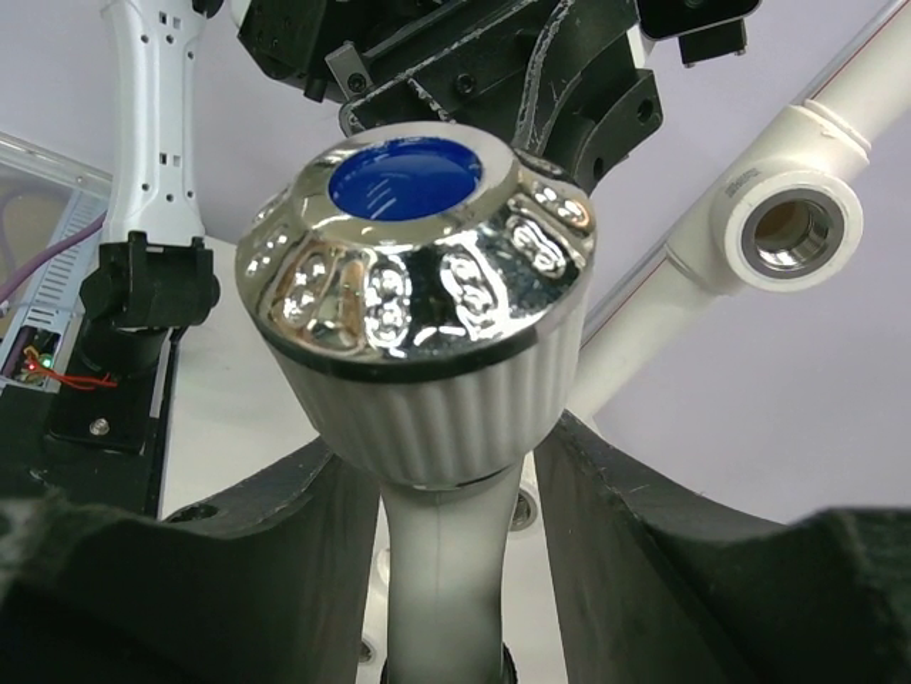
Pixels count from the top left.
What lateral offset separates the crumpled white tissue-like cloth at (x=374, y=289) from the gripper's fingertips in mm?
no crumpled white tissue-like cloth in this image

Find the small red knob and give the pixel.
small red knob not found

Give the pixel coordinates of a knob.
(x=414, y=272)

